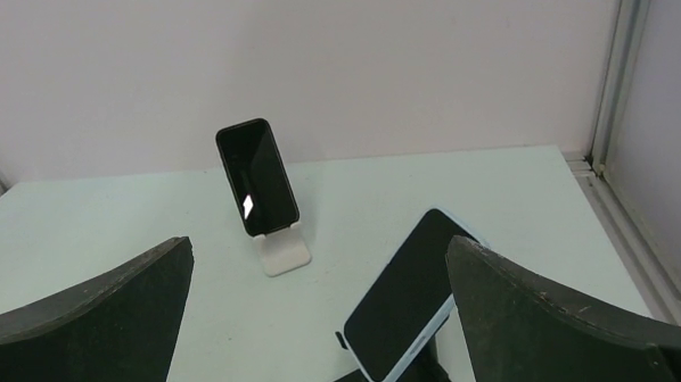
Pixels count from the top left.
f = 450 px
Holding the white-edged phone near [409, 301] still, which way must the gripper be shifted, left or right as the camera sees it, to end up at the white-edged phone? right
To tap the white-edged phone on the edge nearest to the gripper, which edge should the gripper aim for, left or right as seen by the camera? left
